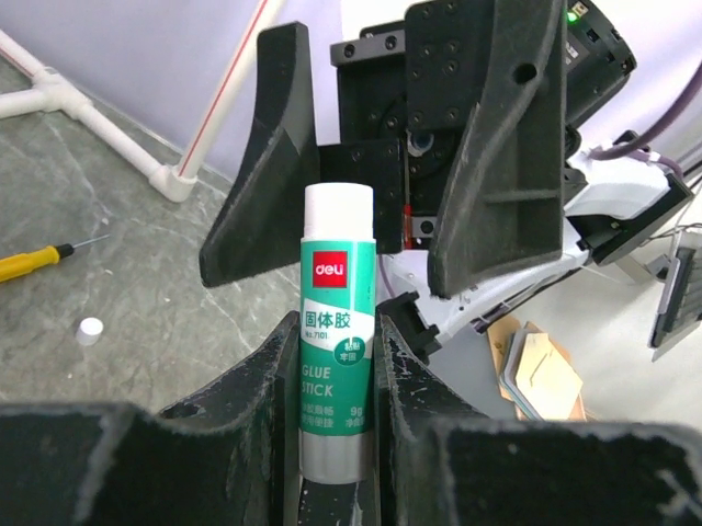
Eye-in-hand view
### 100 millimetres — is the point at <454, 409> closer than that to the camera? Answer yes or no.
yes

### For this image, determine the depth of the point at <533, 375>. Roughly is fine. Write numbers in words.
eight hundred eighty-one millimetres

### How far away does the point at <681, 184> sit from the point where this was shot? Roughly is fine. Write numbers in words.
four hundred thirty-eight millimetres

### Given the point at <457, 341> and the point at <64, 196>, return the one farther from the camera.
the point at <457, 341>

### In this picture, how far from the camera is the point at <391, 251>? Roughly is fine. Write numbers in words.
two hundred five millimetres

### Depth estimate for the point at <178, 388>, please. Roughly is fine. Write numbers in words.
four hundred eighty-seven millimetres

